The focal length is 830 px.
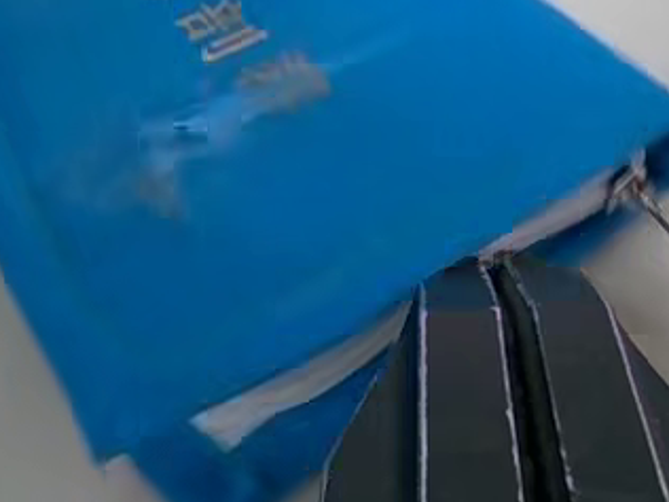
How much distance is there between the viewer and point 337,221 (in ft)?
0.327

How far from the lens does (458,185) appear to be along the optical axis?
0.102 metres

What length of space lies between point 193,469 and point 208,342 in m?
0.017

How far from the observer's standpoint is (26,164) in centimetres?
11.0

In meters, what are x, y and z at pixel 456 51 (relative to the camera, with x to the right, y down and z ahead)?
(0.018, -0.029, 0.117)

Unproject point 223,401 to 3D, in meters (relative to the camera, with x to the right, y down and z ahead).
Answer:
(-0.011, 0.015, 0.088)

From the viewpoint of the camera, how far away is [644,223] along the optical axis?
119 millimetres

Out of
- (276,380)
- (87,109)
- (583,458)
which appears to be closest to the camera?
(583,458)

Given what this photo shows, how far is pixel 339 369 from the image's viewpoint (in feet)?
0.312

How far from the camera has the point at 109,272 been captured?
98mm

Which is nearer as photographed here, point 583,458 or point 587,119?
point 583,458

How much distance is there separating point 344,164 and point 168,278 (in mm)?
26

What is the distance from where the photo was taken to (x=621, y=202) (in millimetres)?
114

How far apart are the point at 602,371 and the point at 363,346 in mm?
32

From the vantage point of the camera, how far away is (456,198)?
3.95 inches

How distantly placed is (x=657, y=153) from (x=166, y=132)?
0.068m

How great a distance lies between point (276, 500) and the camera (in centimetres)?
10.0

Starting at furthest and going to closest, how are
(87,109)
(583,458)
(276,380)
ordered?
(87,109)
(276,380)
(583,458)

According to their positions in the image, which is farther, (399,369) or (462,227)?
(462,227)

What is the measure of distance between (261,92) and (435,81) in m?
0.024

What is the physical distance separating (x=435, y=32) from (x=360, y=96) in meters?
0.017

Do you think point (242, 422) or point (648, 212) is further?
point (648, 212)

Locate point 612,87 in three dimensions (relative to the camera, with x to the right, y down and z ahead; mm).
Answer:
(38, -22, 110)
